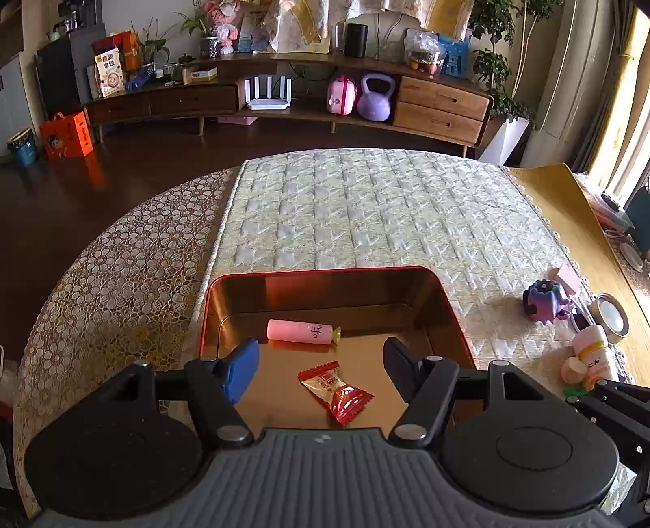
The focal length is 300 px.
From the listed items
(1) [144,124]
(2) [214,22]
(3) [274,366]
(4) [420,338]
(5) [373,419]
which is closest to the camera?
(5) [373,419]

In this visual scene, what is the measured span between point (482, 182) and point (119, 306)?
589 mm

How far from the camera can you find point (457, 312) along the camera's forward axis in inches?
11.49

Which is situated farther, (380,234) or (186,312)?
(380,234)

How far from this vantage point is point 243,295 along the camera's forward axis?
0.795 ft

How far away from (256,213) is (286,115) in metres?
1.37

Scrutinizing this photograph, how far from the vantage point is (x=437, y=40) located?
49.02 inches

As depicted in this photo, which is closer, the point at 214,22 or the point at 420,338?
the point at 420,338

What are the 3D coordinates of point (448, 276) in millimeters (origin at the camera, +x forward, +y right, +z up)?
(325, 144, -6)

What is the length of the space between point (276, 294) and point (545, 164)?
1.89 metres

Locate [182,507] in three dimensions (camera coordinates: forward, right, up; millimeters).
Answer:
(37, -24, -41)

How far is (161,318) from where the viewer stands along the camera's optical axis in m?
0.27

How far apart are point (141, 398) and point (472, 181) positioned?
1.849 ft

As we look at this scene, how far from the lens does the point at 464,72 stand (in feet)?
4.58

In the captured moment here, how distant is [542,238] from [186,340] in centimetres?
51.7

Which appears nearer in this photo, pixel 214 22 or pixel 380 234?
pixel 380 234

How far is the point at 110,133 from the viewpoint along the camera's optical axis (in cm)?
165.0

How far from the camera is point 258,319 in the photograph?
0.859ft

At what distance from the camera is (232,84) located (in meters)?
1.35

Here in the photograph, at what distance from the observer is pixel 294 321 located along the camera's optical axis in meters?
0.24

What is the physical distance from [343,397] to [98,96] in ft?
7.36

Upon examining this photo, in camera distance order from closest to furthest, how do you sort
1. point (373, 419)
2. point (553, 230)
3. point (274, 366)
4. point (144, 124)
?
point (373, 419) < point (274, 366) < point (553, 230) < point (144, 124)

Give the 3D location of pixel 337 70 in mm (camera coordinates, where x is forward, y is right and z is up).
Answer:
(1423, 89, 1115)
